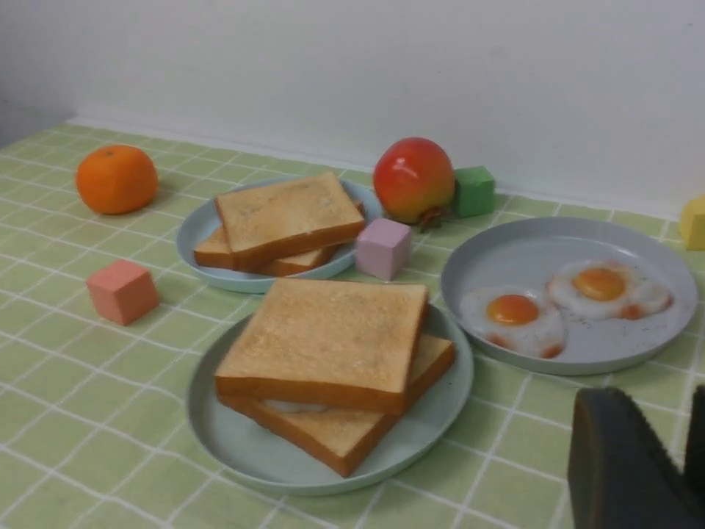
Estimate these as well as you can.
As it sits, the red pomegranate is 8.0 centimetres tall.
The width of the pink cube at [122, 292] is 5.4 centimetres.
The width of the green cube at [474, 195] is 3.8 centimetres.
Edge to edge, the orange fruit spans 7.8 centimetres.
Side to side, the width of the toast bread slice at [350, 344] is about 11.6 centimetres.
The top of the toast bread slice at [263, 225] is 4.9 centimetres above the tabletop.
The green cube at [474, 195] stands 3.7 centimetres high.
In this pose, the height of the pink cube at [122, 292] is 4.0 centimetres.
